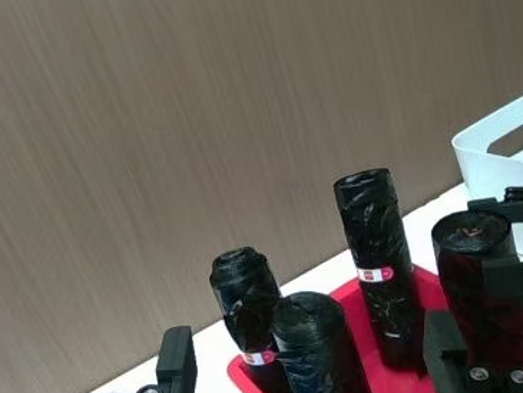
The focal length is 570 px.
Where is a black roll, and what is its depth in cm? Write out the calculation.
Location: (320, 359)
Edge pixels: (293, 390), (362, 366)
Size in pixels = sqrt((362 - 293)**2 + (390 - 366)**2) = 73 px
Actual size ~ 4.0 cm
Depth = focal length * actual size / size in pixels = 570 * 4.0 / 73 = 31.2 cm
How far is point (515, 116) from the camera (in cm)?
62.5
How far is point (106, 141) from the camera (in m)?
0.529
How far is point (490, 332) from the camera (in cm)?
33.4
